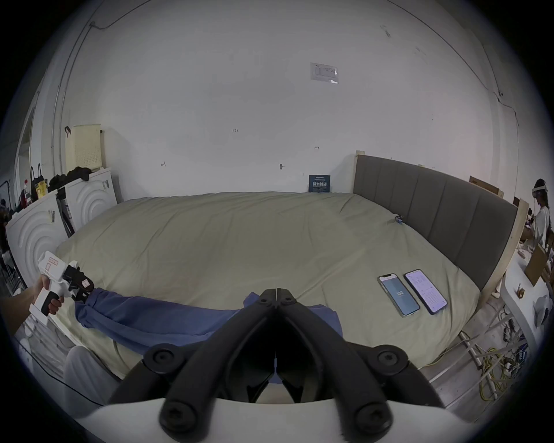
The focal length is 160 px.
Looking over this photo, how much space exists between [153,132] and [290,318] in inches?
62.45

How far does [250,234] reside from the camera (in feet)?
2.00

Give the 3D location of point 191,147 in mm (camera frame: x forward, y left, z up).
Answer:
(1078, 664, 579)

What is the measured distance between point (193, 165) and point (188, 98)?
0.56 metres

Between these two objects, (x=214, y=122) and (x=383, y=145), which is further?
(x=383, y=145)

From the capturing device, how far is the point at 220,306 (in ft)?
1.06

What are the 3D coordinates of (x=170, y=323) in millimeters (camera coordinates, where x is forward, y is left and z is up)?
(236, 211, -201)

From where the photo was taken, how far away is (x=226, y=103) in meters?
0.96

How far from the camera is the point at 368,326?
0.874 ft

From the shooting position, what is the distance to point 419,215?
54.1 centimetres

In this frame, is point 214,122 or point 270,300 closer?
point 270,300

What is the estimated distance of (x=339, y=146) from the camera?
45.38 inches

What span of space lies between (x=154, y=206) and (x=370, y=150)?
1720mm

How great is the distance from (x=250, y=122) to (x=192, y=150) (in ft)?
1.63

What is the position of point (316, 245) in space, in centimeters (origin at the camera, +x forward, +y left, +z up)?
(54.3, -13.5, -8.1)

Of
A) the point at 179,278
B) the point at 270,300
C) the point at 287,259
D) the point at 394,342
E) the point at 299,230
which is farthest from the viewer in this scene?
the point at 299,230

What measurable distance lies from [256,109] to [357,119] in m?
0.80

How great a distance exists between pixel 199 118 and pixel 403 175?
1380mm

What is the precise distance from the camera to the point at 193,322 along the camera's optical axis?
25.2 cm

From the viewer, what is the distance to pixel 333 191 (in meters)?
1.31

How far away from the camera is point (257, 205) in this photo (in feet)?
2.92

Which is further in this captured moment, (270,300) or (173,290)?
(173,290)

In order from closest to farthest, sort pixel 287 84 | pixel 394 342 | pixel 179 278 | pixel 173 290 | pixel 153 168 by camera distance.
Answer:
1. pixel 394 342
2. pixel 173 290
3. pixel 179 278
4. pixel 287 84
5. pixel 153 168
